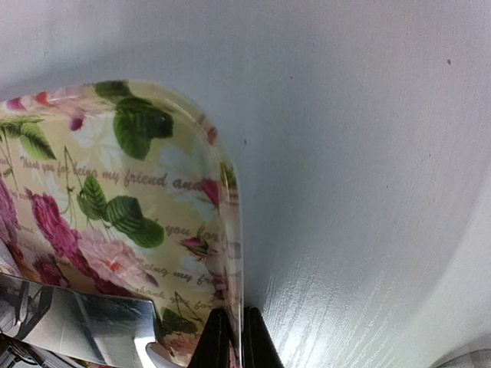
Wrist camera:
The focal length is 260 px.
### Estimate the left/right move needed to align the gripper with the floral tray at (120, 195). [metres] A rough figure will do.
0.04m to the left.

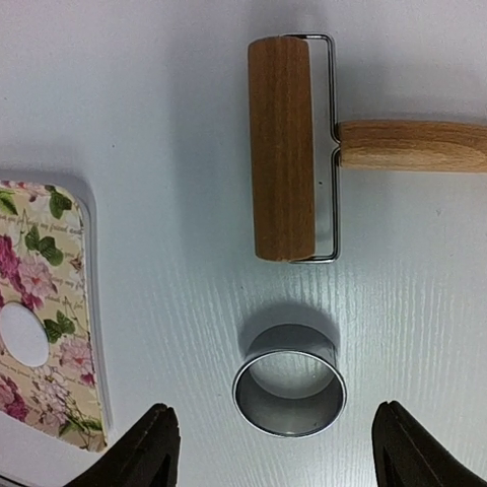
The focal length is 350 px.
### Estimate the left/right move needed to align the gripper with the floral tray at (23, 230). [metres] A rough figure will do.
0.18m to the left.

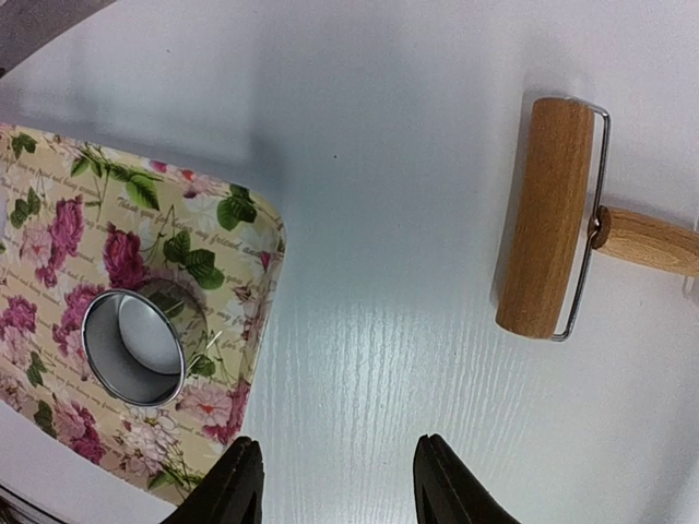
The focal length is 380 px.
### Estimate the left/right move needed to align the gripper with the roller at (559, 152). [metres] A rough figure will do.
0.09m to the right.

